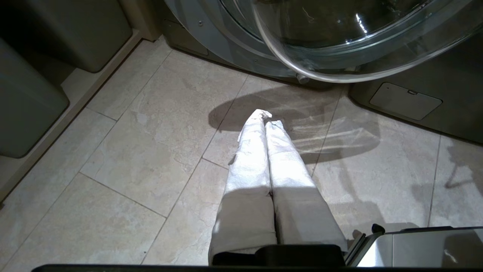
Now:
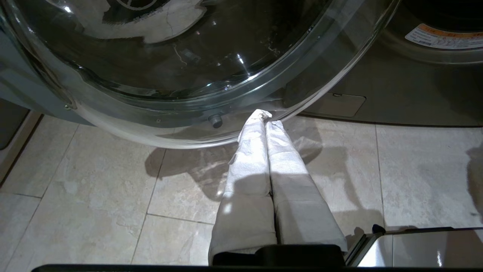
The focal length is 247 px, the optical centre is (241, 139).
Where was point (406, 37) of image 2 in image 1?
out of view
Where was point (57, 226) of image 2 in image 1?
[125, 147]
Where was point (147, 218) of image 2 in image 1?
[201, 162]
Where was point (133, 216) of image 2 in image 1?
[189, 156]
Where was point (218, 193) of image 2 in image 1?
hidden
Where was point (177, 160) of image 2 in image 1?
[237, 119]
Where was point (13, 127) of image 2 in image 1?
[108, 56]
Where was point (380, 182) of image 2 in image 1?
[432, 190]
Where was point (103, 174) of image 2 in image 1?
[171, 115]
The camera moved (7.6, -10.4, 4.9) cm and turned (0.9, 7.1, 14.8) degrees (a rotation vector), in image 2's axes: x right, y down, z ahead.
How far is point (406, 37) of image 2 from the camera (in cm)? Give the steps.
Match in image 1: out of view, so can't triangulate
Depth: about 54.0 cm
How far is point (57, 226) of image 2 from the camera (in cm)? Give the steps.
Match in image 1: (125, 147)
Lens distortion: small
Corrected for the turn = (125, 147) rotated by (-0.9, -7.1, -14.8) degrees = (92, 187)
Shift in y = 187 - 226 = -39 px
Pixels from centre = 187 - 139 = 48 px
Depth = (focal length * move down - pixels from centre * move ahead) / shift = (247 * (-10.4) - 48 * 4.9) / (-39) = (-2568.8 - 235.2) / (-39) = -2804 / (-39) = 71.9 cm
